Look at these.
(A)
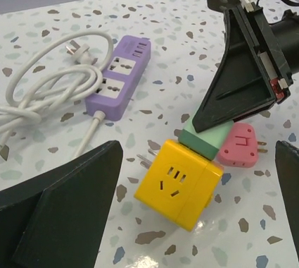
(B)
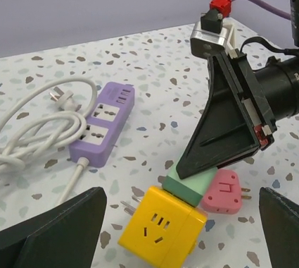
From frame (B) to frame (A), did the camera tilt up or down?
down
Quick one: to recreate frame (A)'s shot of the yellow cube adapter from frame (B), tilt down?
yes
